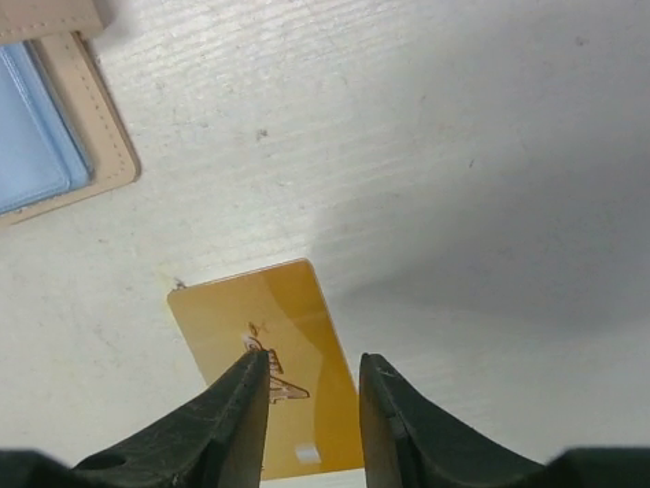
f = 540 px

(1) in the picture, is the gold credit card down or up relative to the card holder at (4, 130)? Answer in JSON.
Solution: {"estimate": "down"}
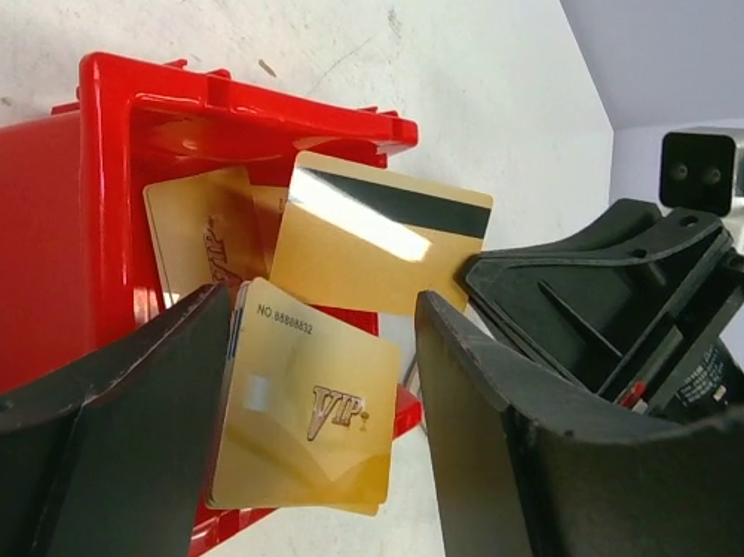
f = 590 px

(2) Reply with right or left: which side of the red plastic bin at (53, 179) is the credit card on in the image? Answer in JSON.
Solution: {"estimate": "right"}
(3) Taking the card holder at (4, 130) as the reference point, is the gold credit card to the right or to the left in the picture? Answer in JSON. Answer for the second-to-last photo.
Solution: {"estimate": "right"}
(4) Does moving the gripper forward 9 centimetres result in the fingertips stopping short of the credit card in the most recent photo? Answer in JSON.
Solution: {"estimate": false}
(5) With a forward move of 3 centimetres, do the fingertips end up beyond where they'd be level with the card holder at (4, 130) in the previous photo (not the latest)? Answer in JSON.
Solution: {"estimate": false}
